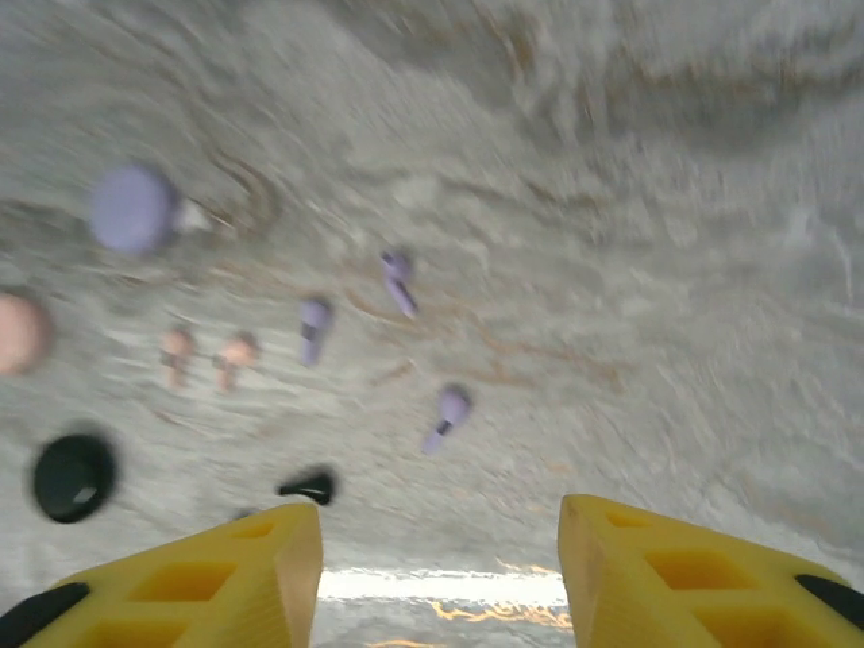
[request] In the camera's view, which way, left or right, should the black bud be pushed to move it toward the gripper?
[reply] right
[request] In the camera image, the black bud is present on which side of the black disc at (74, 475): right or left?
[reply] right
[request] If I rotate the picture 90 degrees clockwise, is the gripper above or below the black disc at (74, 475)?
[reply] below
